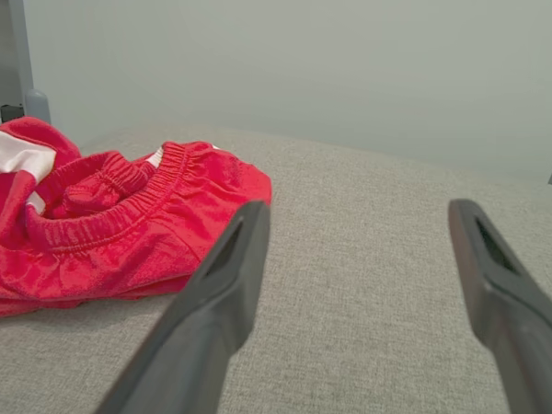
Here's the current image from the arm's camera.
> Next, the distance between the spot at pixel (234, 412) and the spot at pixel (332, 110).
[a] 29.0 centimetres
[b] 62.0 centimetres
b
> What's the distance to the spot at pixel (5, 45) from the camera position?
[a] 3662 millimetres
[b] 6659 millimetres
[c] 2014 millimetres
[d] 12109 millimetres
c
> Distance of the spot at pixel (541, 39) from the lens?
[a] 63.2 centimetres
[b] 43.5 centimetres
a
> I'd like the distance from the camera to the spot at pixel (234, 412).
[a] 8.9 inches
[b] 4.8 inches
a
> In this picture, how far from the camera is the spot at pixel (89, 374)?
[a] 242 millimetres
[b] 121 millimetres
a
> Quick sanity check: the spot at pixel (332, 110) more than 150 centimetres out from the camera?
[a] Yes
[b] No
b
